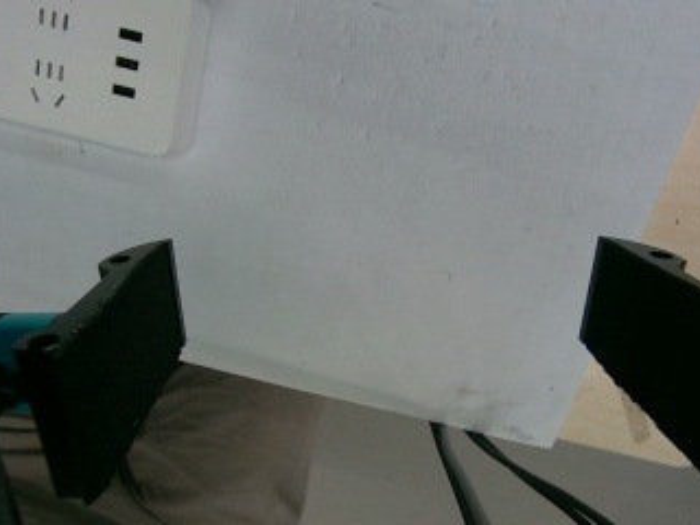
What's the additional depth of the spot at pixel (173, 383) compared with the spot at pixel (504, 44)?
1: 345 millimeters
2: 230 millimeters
2: 230 millimeters
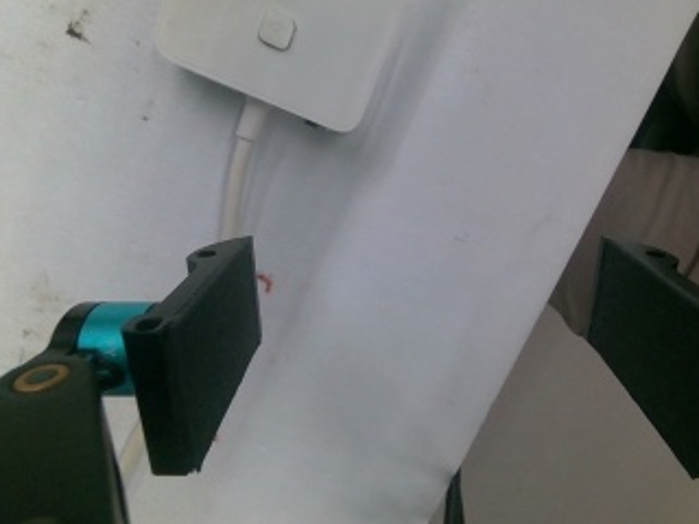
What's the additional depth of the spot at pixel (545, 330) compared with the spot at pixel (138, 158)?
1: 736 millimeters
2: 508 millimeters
1: 736 millimeters
